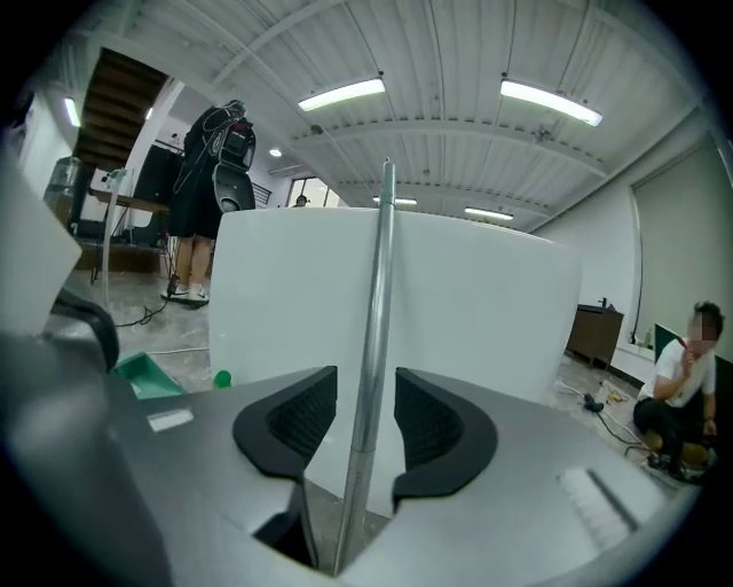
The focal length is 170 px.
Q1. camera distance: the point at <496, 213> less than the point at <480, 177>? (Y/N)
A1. N

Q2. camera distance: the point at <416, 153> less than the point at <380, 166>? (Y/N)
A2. Y

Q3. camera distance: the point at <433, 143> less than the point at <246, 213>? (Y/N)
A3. N

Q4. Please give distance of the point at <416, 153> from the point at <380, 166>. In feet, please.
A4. 3ft

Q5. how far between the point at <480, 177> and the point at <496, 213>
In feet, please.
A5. 3ft

